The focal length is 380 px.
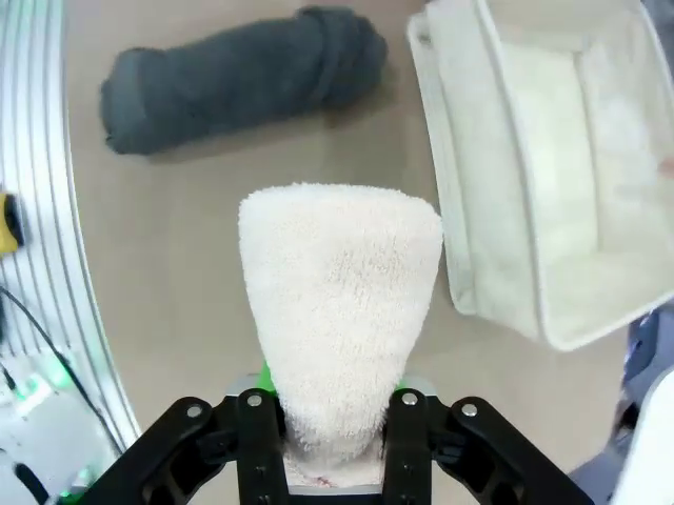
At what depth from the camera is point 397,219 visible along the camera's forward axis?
4.04 inches

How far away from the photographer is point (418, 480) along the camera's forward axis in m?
0.078

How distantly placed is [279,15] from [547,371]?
46.5cm

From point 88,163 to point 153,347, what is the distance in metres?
0.172

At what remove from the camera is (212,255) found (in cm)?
30.5

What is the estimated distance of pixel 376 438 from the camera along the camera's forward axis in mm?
113

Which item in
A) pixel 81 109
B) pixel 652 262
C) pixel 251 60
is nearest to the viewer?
pixel 251 60

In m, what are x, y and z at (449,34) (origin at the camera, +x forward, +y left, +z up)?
(0.239, -0.081, 0.167)

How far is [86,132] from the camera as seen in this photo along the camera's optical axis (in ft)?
0.884

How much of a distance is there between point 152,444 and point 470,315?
1.053 feet

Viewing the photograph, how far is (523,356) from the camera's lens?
0.374 meters

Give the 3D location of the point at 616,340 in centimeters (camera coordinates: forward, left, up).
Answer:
(40.5, -36.9, -10.6)

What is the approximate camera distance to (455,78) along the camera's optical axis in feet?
0.819

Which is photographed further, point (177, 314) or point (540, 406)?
point (540, 406)

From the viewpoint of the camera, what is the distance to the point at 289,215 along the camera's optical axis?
10.2 centimetres

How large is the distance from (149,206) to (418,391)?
26.9cm

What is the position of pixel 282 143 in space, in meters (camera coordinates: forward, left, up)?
(0.303, 0.046, 0.096)

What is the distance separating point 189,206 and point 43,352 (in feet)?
1.152

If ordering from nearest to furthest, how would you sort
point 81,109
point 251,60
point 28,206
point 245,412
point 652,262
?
point 245,412, point 251,60, point 81,109, point 652,262, point 28,206

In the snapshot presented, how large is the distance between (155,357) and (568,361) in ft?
1.470

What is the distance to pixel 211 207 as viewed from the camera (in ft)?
0.984

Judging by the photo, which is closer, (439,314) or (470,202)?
(470,202)

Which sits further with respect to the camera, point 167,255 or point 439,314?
point 439,314
